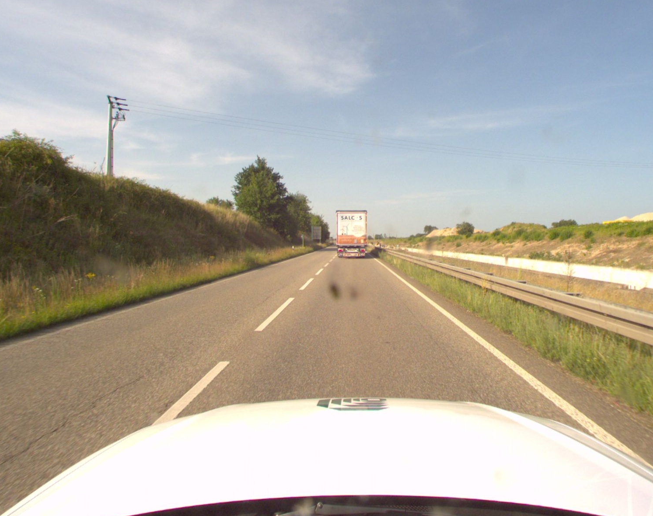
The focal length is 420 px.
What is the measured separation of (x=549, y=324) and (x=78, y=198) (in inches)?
839

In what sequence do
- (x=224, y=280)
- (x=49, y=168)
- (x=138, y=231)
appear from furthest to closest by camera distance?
(x=138, y=231) → (x=49, y=168) → (x=224, y=280)

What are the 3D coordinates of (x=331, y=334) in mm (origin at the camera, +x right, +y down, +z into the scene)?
(95, 1240, 7094)

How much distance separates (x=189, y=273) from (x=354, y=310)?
1113 cm

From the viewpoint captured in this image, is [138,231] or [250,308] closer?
[250,308]

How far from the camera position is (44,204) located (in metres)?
17.7

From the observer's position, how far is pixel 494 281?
8669 mm

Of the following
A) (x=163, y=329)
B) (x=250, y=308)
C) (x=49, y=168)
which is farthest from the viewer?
(x=49, y=168)

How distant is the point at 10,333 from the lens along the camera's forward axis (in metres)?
7.40

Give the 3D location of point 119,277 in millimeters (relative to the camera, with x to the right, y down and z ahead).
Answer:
(-6736, 607, 14278)

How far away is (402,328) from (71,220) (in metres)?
13.7

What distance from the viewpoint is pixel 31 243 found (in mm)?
14672

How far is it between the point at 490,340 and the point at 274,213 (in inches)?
2216

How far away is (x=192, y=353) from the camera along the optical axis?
20.1ft

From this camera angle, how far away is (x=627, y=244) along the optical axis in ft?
223

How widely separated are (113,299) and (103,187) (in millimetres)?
18566

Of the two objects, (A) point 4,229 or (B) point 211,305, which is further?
(A) point 4,229

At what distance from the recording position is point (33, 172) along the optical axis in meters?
19.4

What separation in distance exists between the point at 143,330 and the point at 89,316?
8.02 feet

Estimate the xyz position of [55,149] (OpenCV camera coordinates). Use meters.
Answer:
(-13.13, -5.25, 21.05)

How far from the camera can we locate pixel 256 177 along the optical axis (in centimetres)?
6589

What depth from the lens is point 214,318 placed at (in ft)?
29.3

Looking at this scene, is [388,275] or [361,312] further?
[388,275]
